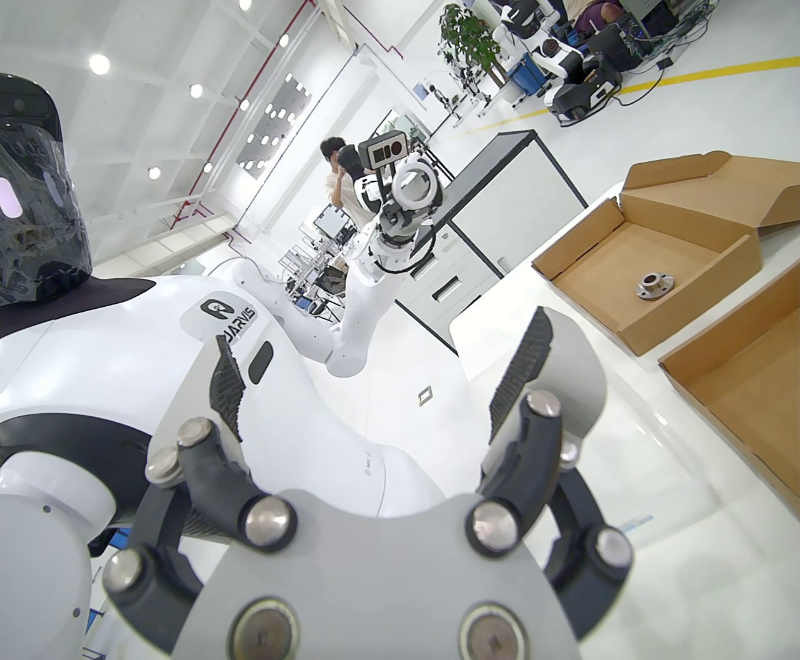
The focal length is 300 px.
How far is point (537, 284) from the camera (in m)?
0.74
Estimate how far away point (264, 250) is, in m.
5.88
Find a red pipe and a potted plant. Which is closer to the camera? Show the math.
Red pipe: pixel (295, 17), depth ≈ 415.0 cm
Potted plant: pixel (467, 42), depth ≈ 330.6 cm
Depths: 330.6 < 415.0
Answer: potted plant
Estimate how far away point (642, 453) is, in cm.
36.1
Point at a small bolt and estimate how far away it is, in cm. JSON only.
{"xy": [195, 429], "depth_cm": 7.8}
